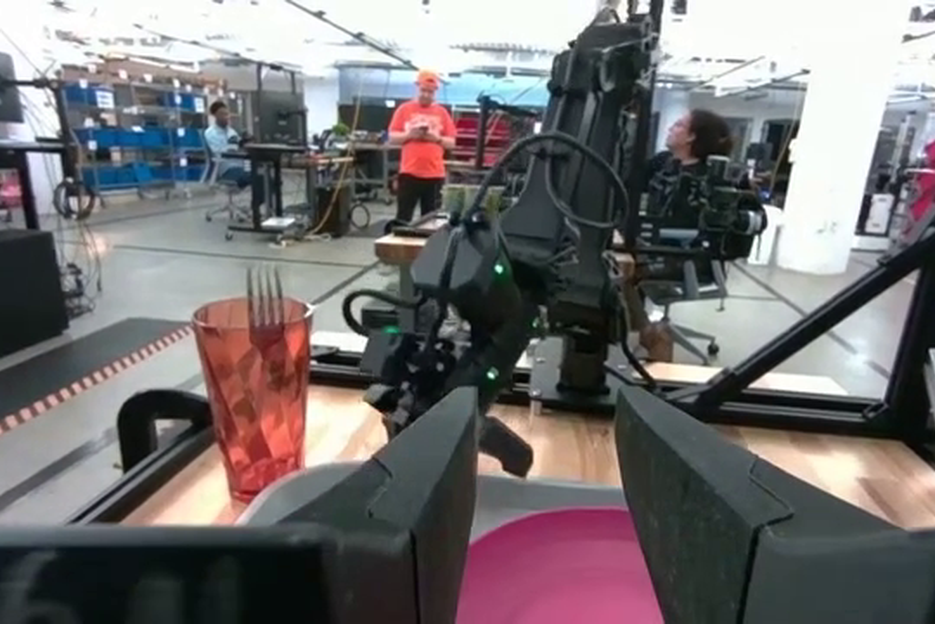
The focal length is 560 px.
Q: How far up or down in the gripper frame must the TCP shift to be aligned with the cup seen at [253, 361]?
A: Down: 12.5 centimeters.
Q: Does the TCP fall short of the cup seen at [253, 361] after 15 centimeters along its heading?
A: Yes.
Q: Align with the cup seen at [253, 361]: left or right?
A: Left.
